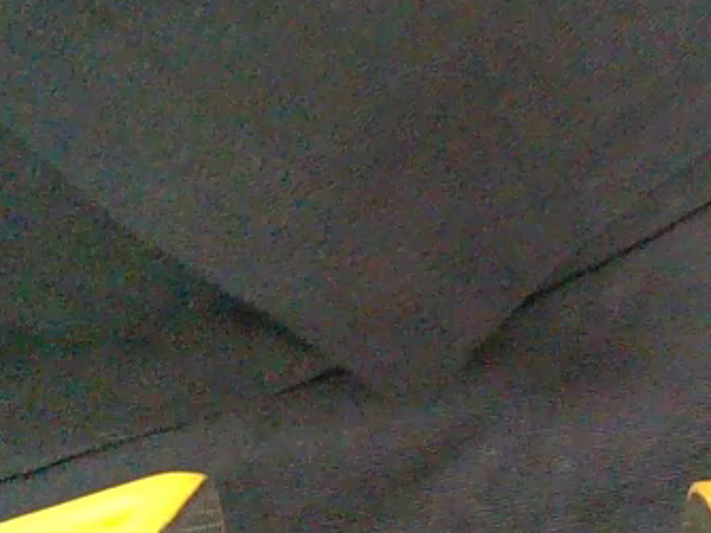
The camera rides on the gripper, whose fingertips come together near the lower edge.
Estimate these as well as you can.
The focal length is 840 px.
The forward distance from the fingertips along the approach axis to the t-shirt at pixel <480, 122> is 5.8 centimetres.
